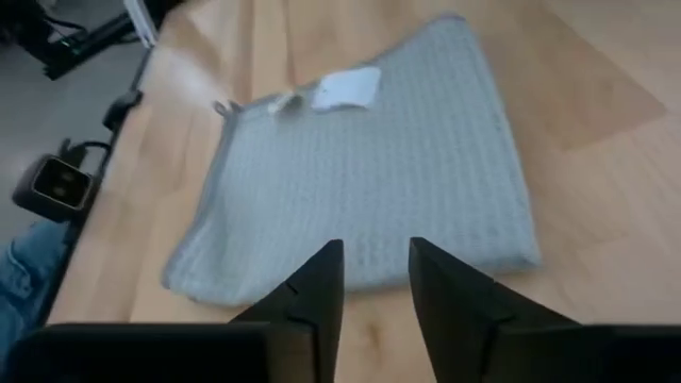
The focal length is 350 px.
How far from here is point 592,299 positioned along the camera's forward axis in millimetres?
134

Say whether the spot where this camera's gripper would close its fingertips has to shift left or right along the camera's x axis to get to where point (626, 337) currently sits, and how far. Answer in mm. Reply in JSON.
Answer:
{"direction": "right", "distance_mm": 18}

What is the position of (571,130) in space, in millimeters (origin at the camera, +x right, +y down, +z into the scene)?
(118, -32, 176)

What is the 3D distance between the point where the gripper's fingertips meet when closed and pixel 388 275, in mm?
70

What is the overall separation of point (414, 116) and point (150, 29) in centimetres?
50.9

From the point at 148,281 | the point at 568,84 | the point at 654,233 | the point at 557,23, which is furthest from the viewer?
the point at 148,281

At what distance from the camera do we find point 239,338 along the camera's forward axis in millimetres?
35

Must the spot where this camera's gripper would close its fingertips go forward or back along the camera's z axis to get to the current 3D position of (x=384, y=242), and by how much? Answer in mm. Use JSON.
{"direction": "forward", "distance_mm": 76}

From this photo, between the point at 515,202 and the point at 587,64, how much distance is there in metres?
0.101

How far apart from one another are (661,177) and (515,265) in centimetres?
7.3

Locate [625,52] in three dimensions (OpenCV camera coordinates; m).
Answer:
(0.156, -0.077, 0.188)

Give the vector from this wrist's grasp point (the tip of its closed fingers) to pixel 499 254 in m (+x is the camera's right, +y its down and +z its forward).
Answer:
(0.060, 0.009, 0.044)

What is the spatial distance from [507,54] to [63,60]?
770 millimetres

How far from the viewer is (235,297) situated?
203 millimetres

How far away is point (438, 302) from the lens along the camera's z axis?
0.080 metres

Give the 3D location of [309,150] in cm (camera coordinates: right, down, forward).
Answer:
(-2.4, -3.1, 25.0)

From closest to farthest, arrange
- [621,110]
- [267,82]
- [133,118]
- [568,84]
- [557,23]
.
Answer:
[621,110], [568,84], [557,23], [267,82], [133,118]

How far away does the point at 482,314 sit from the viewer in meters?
0.061

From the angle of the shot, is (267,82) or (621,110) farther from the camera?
(267,82)

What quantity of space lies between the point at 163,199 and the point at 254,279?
140 millimetres

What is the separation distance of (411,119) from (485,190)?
2.82 inches

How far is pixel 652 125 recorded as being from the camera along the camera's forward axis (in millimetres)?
161

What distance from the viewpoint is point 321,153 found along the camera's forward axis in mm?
242

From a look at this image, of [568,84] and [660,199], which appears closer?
[660,199]

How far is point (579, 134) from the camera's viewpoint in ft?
0.567

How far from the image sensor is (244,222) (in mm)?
237

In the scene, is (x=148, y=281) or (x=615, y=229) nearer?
(x=615, y=229)
